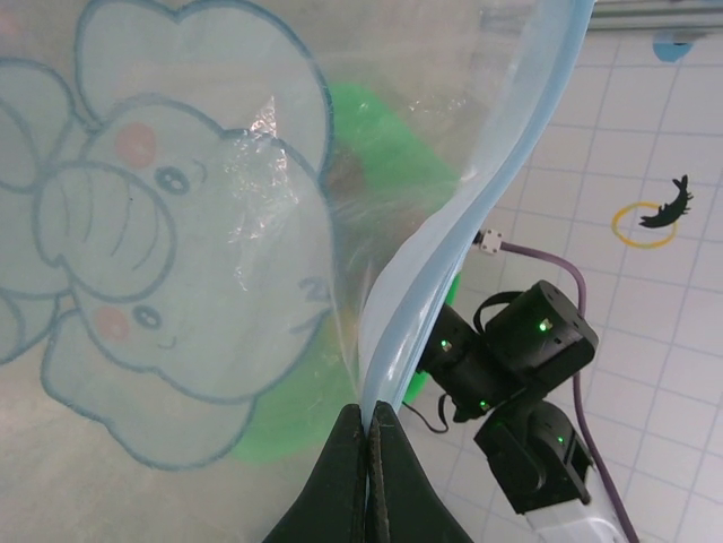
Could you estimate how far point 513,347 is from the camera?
13.24 inches

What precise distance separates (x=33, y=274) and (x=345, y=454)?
0.28 meters

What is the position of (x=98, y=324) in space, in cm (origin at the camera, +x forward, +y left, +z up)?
(29.9, 17.8, -3.4)

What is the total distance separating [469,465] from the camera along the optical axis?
0.76 meters

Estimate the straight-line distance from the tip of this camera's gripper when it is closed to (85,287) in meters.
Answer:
0.27

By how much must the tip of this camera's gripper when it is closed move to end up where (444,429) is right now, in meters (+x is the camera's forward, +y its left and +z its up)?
(0.686, -0.148, -0.242)

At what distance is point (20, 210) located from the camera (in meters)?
0.26

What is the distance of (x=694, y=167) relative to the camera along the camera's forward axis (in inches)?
24.16

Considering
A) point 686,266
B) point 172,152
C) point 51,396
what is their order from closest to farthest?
point 51,396 → point 172,152 → point 686,266

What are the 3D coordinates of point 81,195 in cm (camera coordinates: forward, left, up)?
(28.0, 17.8, 5.0)

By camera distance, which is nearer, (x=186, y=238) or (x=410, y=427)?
(x=186, y=238)

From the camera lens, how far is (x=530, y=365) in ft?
1.10

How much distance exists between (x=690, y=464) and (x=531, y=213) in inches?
16.50

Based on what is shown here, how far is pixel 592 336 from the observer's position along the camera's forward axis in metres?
0.34

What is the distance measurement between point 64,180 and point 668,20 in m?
0.76

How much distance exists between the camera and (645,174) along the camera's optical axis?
2.105ft

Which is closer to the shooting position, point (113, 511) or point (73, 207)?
point (73, 207)

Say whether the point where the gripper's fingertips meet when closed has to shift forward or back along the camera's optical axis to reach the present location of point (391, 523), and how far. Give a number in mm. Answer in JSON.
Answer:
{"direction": "back", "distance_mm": 41}

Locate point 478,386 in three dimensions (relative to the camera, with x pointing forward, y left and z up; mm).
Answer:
(359, -96, -91)

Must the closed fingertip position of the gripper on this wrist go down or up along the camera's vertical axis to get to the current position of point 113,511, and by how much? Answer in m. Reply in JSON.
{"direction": "down", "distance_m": 0.143}

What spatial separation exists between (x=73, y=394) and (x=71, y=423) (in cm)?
2.0

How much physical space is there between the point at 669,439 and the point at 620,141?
43.6 centimetres

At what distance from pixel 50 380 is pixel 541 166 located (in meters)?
0.70

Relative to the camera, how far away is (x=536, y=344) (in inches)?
12.92

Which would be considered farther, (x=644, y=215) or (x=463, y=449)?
(x=463, y=449)

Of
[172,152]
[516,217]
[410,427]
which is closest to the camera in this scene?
[172,152]

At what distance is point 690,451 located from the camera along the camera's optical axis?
1.995 feet
